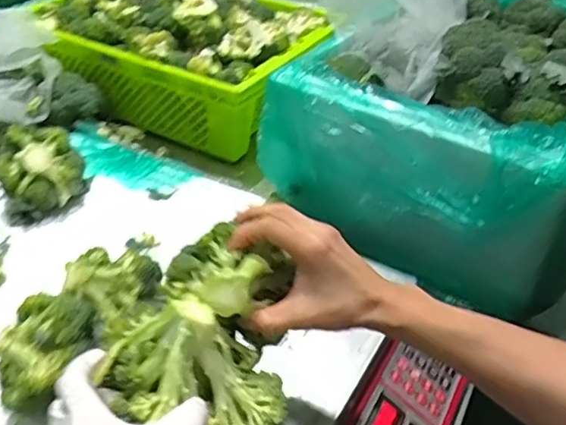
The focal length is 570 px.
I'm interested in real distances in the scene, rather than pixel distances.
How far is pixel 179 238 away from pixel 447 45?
45.0 cm

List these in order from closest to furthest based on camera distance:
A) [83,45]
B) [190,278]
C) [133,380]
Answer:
[133,380] < [190,278] < [83,45]

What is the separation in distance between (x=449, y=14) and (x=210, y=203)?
437mm

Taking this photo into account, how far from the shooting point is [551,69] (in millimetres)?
724

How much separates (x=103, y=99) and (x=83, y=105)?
0.181ft

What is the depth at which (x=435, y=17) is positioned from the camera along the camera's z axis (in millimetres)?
794

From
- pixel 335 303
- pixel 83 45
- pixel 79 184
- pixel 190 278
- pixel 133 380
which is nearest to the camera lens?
pixel 133 380

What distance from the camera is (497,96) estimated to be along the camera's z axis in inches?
29.21

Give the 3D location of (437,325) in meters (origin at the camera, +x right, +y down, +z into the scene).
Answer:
(0.108, 0.079, 0.401)

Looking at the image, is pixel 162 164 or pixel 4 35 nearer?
pixel 162 164

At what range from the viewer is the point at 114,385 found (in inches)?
14.81

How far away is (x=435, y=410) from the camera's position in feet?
1.906

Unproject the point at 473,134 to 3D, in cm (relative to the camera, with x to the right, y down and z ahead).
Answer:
(20.9, -8.5, 62.1)

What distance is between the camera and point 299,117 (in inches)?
29.69

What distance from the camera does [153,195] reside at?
34.84 inches

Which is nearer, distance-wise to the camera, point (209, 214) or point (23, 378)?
point (23, 378)

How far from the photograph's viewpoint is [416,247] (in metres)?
0.737

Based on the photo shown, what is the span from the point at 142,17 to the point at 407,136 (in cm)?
59.2

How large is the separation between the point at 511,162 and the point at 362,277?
0.278 metres

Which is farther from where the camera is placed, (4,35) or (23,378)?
(4,35)

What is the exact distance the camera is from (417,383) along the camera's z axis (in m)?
0.586

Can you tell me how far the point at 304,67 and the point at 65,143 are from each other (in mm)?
387

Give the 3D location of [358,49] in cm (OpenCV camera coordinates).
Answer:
(11.4, -24.6, 85.3)
